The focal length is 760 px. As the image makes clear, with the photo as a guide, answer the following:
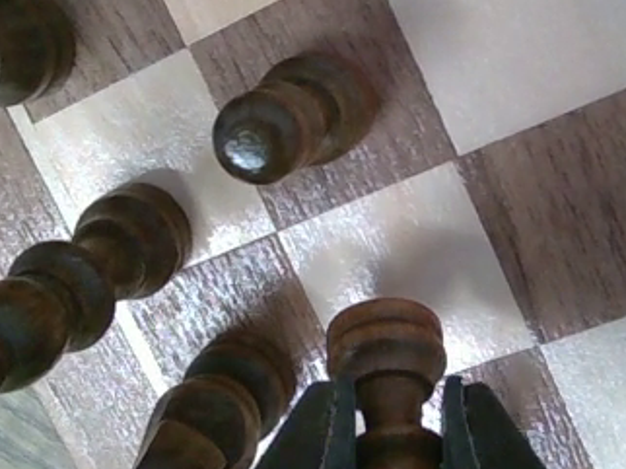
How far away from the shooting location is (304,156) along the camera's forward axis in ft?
0.286

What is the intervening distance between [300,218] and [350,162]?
0.039 ft

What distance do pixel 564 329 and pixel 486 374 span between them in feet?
0.045

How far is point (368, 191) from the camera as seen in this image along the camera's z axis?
111 mm

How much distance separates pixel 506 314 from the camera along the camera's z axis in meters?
0.111

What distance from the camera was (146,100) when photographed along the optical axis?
11.6 cm

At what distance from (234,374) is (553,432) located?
1.92 inches

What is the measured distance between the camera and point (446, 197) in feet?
0.354

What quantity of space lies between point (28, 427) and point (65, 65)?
9.4cm

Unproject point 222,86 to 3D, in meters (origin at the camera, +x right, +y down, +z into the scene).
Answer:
(-0.013, -0.022, 0.112)

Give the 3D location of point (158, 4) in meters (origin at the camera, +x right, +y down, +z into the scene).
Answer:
(-0.023, -0.034, 0.110)

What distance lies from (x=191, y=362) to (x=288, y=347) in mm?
15

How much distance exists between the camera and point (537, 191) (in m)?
0.104

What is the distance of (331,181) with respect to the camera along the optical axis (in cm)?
11.2

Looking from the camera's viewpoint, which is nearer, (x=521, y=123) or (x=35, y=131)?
(x=521, y=123)

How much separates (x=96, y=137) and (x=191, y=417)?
46mm

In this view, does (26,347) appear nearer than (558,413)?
Yes

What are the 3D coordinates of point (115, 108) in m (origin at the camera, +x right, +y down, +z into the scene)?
(-0.030, -0.020, 0.118)

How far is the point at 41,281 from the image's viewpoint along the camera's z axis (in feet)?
0.310

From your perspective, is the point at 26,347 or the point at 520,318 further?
the point at 520,318

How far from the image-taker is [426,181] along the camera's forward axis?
10.8 centimetres
